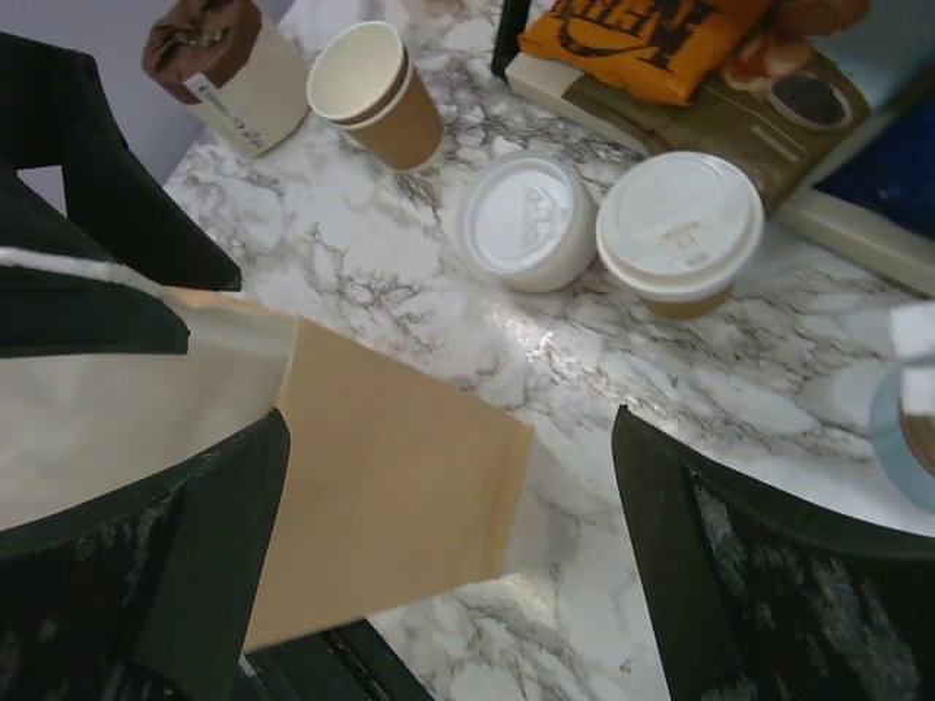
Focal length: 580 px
Q: closest to fingertips? the lidless tan cup / the separate white lid
A: The separate white lid — that one's closer.
